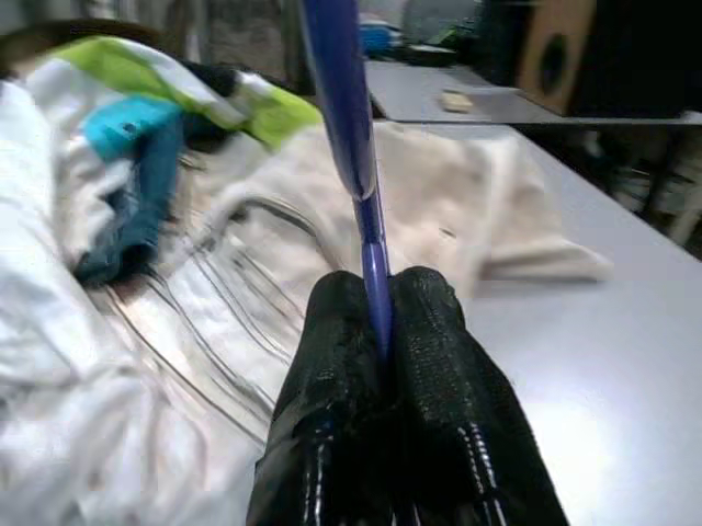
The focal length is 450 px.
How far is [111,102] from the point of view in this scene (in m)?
0.38

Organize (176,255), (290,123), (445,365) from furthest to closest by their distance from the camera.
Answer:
(290,123) > (176,255) > (445,365)

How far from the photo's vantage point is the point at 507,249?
0.37 metres

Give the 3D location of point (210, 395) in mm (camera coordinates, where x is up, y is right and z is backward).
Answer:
(-78, -84, -255)

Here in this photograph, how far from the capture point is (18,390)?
0.744 ft

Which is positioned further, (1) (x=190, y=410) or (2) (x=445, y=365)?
(1) (x=190, y=410)

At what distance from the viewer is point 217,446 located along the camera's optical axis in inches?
8.97

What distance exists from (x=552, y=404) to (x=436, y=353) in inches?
9.89

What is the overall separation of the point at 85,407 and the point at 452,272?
0.780 ft

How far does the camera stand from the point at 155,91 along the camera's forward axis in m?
0.40

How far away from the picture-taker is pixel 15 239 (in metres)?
0.25

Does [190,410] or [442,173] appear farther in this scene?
[442,173]

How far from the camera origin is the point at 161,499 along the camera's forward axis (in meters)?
0.20

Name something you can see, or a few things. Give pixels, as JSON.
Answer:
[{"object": "thin blue plastic hanger", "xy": [341, 99]}]

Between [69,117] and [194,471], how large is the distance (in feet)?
0.98

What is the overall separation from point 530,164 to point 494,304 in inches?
5.46

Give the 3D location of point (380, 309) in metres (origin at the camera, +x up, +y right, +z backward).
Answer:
(-0.009, 0.004, -0.079)

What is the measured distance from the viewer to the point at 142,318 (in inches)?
11.27
